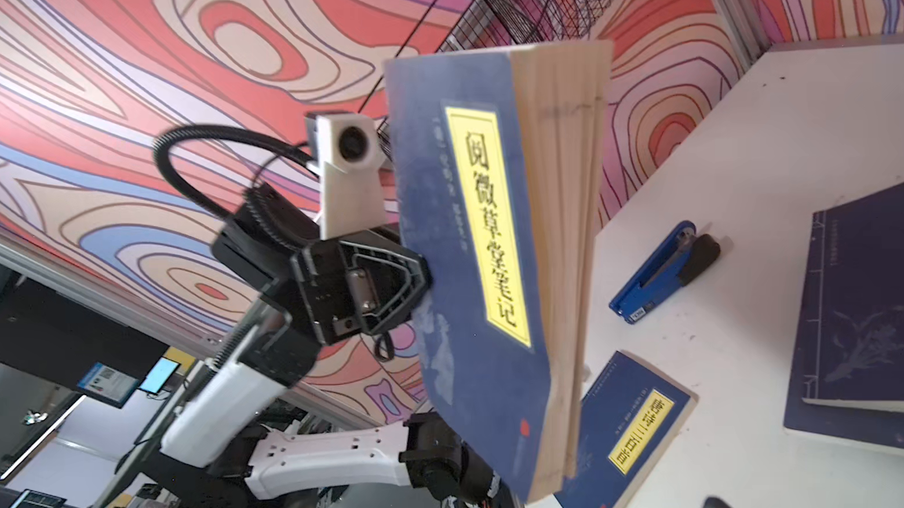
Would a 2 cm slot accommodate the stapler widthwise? No.
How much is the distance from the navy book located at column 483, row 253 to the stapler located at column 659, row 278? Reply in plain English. About 40.8 cm apart.
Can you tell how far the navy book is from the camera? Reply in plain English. Estimated at 17.5 cm.
